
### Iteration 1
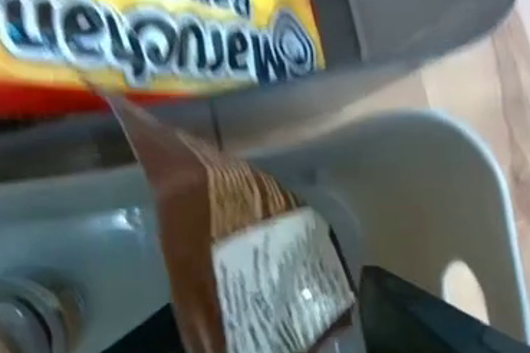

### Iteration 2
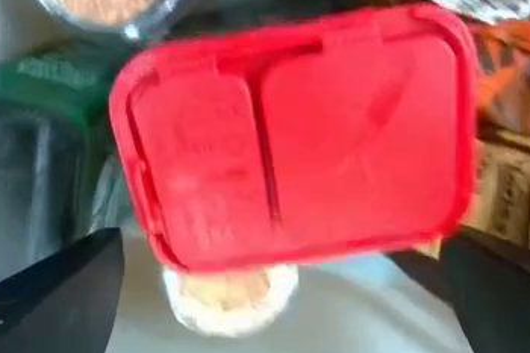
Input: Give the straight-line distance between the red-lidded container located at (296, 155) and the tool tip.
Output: 29 millimeters
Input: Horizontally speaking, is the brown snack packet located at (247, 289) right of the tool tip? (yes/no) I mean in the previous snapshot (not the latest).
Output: no
